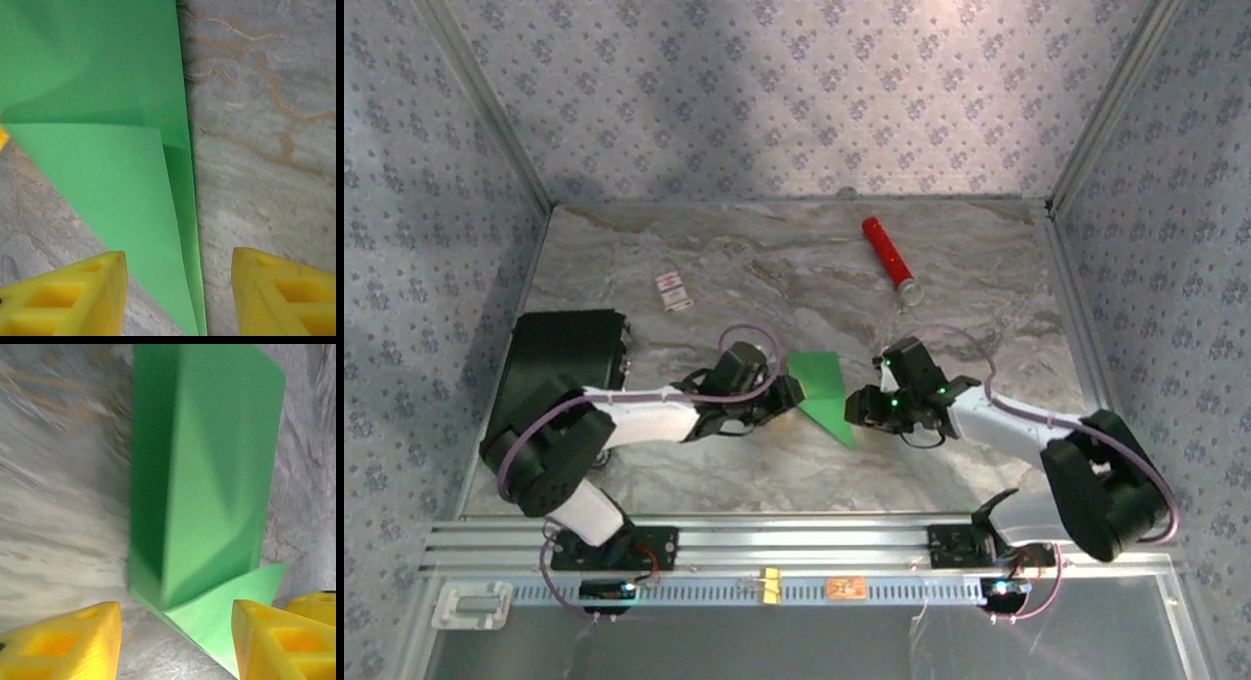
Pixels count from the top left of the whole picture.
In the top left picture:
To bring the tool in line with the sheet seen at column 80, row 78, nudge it left.
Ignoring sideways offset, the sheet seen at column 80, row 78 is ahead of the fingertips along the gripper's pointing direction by 65 mm.
